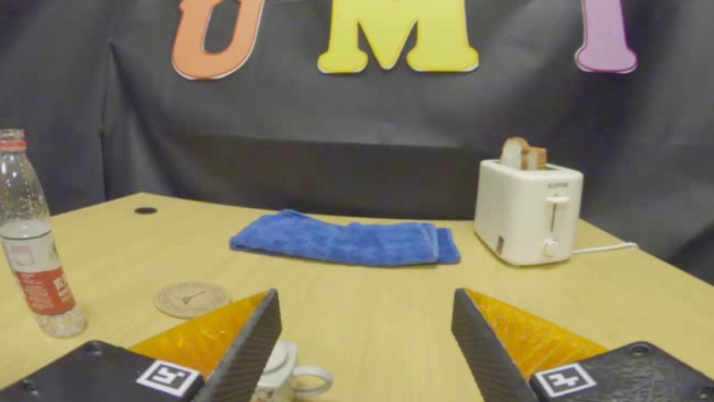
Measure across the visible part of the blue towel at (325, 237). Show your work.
Physical span ≈ 36.5 cm
Opposite edges: (243, 230), (457, 250)
Span in the image = sqrt((457 - 243)^2 + (250 - 230)^2) = 215 px
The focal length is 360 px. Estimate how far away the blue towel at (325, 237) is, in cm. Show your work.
Distance = focal length * physical span / span in the image = 360 * 36.5 / 215 = 61.1 cm
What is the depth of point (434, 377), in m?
0.257
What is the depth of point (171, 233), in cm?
59.3
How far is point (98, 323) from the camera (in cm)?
27.0
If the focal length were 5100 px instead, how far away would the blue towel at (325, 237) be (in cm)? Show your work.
Distance = focal length * physical span / span in the image = 5100 * 36.5 / 215 = 865.8 cm
